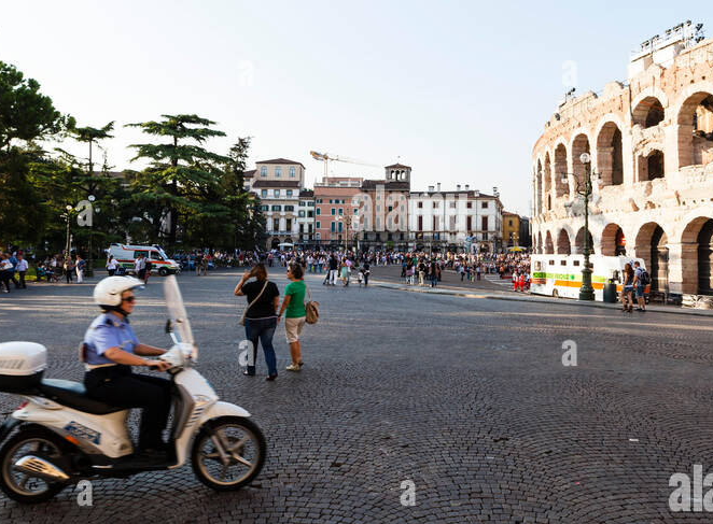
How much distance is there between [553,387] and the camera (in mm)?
8095

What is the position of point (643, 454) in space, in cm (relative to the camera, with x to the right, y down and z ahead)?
(267, 179, 530)

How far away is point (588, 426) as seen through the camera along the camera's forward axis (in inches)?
244

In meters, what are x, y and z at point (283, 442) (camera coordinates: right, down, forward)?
(-0.67, 1.76, 5.90)

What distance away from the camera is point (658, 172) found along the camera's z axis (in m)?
28.0

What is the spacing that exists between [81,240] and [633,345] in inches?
1813

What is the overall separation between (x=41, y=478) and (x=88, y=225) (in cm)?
4620

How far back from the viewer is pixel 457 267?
223ft

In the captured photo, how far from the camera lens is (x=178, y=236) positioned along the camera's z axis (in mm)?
57853

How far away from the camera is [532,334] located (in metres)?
13.9

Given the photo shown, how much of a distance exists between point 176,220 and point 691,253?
43335 millimetres

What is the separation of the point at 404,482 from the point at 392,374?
4.33m

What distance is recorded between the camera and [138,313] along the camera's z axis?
54.9ft

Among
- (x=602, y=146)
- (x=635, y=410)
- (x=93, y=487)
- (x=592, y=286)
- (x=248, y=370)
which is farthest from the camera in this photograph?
(x=602, y=146)

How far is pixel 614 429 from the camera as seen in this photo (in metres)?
6.08

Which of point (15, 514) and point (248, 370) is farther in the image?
point (248, 370)

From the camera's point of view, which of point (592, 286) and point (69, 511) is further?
point (592, 286)

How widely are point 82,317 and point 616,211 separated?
2327 centimetres

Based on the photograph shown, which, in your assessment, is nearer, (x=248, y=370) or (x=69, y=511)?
(x=69, y=511)

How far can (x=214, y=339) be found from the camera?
1295cm

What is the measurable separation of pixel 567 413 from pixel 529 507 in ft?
9.09

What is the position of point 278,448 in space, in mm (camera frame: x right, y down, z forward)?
(-704, 1767, 5742)

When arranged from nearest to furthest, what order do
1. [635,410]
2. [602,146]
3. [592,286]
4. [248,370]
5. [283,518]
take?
[283,518], [635,410], [248,370], [592,286], [602,146]
